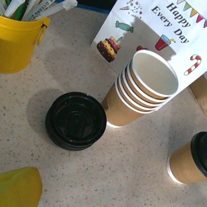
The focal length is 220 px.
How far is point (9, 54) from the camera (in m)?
0.326
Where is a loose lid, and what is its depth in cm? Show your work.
Pixel: (76, 121)
Endpoints: (53, 142), (96, 100)
Size in the image = sqrt((96 - 53)**2 + (142 - 100)**2) = 60 px
Physical size ~ 9.5 cm
Depth = focal length * physical size / size in the image = 220 * 9.5 / 60 = 34.8 cm
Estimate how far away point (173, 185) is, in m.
0.425
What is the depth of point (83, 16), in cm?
54.1
